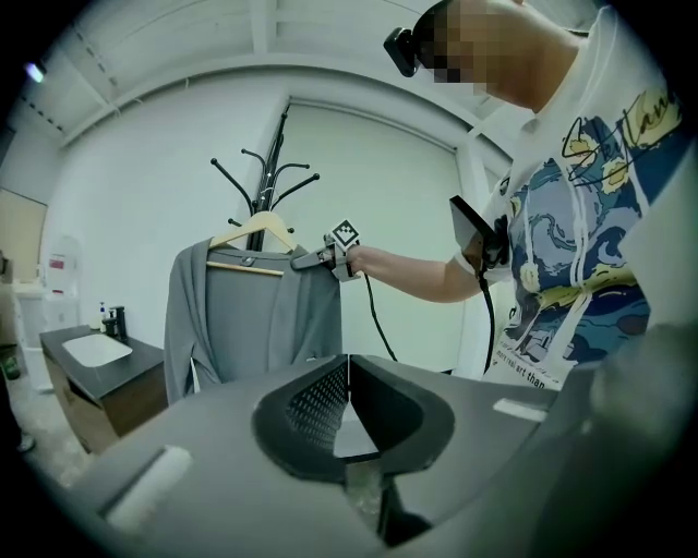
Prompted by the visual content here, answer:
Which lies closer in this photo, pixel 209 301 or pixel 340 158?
pixel 209 301

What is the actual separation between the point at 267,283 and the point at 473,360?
131.3 cm

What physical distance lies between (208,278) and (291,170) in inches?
30.27

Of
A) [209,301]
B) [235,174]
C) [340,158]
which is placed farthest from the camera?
[340,158]

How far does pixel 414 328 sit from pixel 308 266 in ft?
2.586

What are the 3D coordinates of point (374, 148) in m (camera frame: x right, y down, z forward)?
(0.169, -0.875, 0.951)

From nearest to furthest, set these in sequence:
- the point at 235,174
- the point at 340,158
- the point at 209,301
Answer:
the point at 209,301 → the point at 235,174 → the point at 340,158

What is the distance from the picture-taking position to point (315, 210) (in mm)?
858

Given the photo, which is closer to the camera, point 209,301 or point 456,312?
point 209,301

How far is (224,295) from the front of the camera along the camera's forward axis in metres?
0.395

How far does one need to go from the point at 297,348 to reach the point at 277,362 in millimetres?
68

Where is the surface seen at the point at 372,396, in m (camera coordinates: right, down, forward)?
(0.013, 0.066, 0.079)

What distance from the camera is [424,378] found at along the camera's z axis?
0.224ft

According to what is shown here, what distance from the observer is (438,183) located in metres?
1.066

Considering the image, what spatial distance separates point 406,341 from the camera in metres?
0.913

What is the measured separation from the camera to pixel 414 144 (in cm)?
103.4

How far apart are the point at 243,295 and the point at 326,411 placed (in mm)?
436

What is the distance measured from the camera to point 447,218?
107.0 cm

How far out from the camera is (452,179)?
110.3 centimetres

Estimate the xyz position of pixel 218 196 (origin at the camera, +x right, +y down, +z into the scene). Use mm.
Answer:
(-662, -406, 655)

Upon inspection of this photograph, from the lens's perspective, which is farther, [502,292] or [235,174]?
[502,292]

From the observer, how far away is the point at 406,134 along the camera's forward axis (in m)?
1.022

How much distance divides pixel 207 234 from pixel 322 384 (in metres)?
0.918
